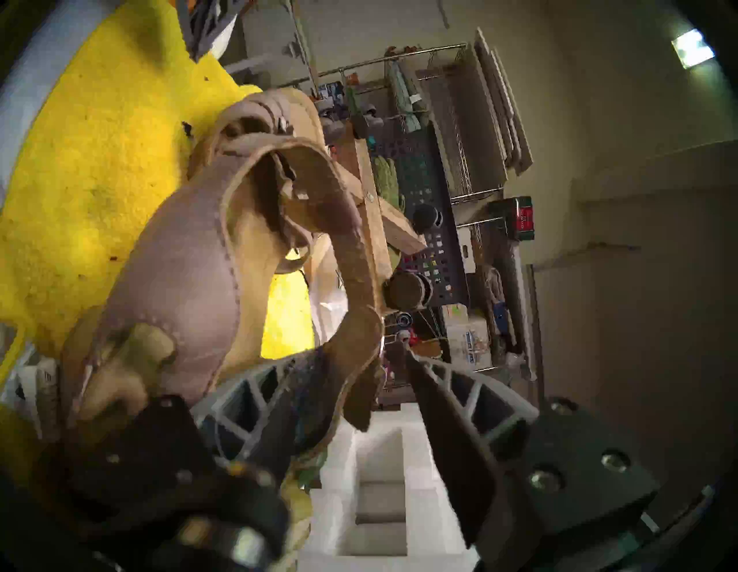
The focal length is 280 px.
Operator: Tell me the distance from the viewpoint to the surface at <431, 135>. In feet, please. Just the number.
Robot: 2.3
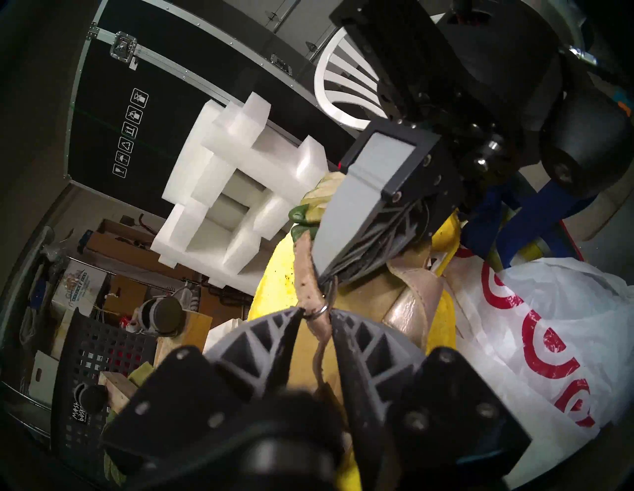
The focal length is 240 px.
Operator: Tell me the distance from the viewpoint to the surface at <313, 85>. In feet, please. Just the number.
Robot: 3.4
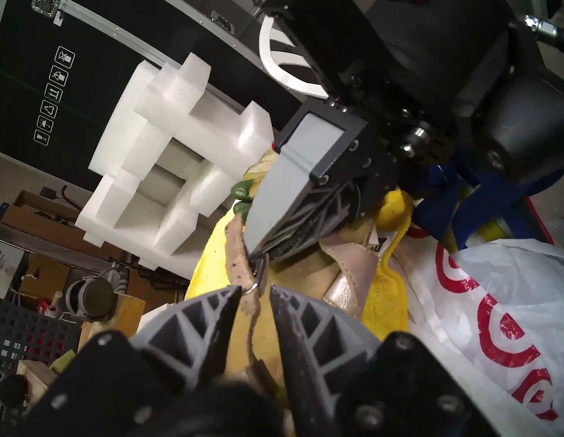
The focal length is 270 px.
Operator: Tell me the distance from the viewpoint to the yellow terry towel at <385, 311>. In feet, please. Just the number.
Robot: 0.6
